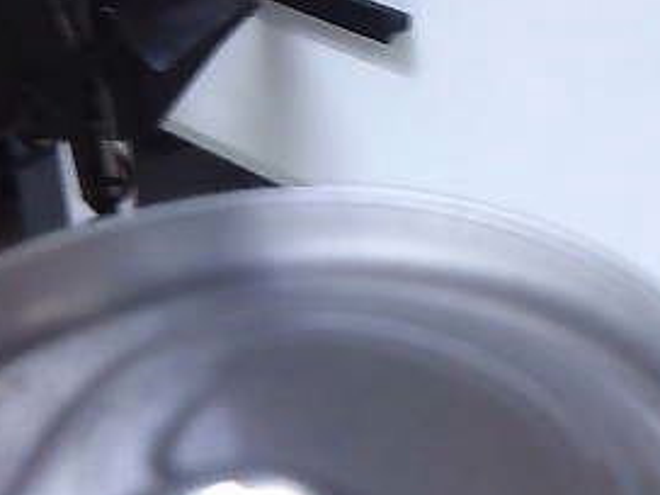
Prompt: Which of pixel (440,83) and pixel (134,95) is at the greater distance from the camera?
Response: As for pixel (440,83) and pixel (134,95), the farther away is pixel (440,83).

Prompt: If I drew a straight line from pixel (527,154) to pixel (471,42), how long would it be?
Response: The actual distance between pixel (527,154) and pixel (471,42) is close to 60 millimeters.

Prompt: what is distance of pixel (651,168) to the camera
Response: In this image, the depth of pixel (651,168) is roughly 481 millimeters.

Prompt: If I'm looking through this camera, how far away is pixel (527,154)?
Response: Pixel (527,154) lies at roughly 527 millimeters from the camera.

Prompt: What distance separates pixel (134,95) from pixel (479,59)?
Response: Going straight from pixel (134,95) to pixel (479,59) covers 169 millimeters.

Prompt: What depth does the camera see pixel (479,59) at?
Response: As far as I can tell, pixel (479,59) is 524 millimeters from the camera.

